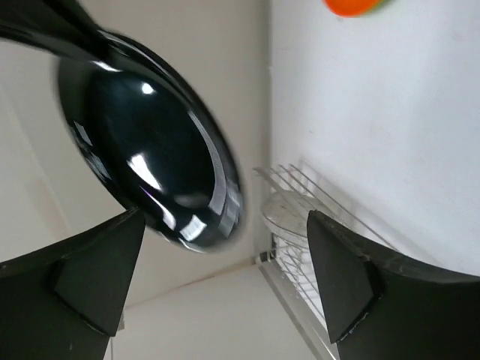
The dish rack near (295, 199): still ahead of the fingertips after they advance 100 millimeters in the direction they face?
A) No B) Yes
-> B) Yes
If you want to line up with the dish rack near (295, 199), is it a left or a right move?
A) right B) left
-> A) right
